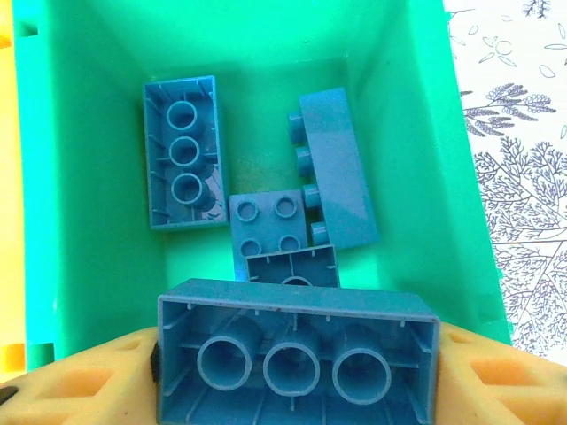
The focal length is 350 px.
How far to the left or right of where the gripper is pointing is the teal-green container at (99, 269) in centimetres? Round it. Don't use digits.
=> left by six centimetres
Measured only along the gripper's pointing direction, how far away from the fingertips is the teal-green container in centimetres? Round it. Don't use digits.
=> three centimetres
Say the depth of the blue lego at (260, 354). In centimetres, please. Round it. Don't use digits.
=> eight centimetres
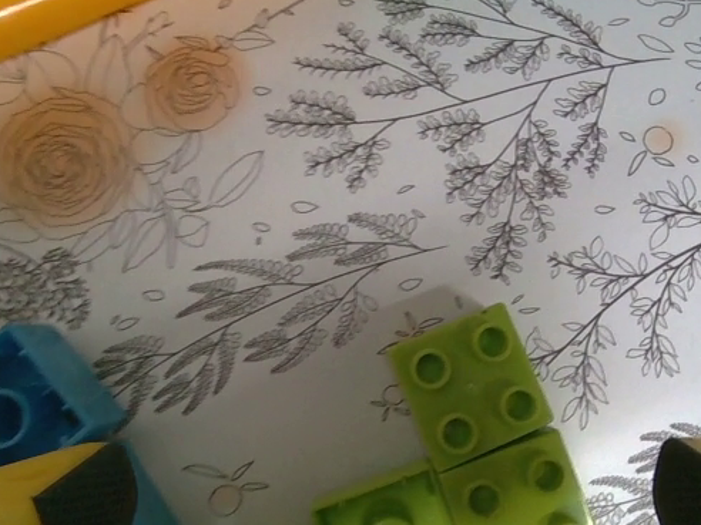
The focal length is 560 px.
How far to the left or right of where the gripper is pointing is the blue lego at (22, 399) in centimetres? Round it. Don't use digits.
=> left by eight centimetres
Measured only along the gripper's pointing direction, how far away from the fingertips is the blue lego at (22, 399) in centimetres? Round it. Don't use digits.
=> three centimetres
